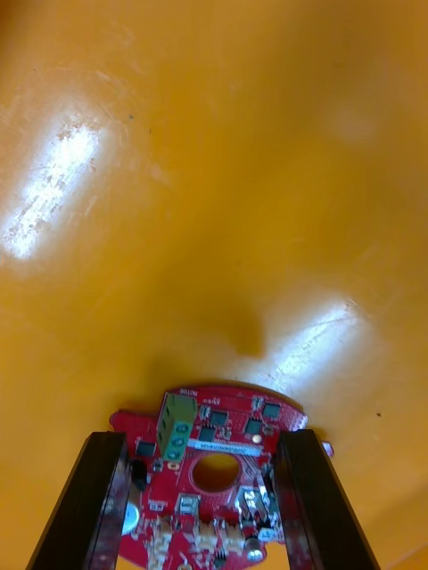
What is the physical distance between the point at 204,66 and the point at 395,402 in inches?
5.12

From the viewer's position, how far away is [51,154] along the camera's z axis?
0.090 metres

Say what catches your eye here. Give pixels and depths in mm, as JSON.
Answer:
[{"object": "round red circuit board", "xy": [209, 463], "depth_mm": 136}]

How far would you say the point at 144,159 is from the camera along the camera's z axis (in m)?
0.091

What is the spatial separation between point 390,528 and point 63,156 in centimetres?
20.7

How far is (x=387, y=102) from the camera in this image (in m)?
0.089

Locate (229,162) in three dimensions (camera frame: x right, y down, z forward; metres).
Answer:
(0.006, -0.030, 0.093)

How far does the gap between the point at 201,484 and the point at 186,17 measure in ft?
0.497

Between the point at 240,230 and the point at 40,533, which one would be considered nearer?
the point at 240,230

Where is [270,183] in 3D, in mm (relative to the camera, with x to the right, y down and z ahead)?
(18, -26, 96)

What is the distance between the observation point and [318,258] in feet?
0.346

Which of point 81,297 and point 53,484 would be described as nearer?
point 81,297

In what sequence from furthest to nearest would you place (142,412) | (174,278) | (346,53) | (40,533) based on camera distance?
(40,533), (142,412), (174,278), (346,53)

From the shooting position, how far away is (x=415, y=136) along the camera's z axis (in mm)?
93

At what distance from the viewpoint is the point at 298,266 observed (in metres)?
0.106

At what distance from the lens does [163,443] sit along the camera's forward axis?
117 mm

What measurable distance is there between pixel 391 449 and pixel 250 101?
0.465ft

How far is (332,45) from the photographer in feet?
0.273
